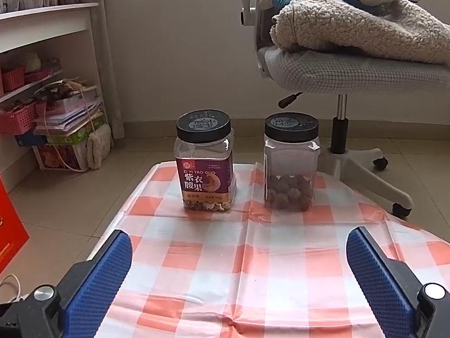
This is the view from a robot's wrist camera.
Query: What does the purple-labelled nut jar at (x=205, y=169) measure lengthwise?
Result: 18.4 centimetres
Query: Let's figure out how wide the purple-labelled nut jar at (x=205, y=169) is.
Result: 9.7 centimetres
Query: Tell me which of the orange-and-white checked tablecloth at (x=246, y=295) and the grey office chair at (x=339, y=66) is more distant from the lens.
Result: the grey office chair
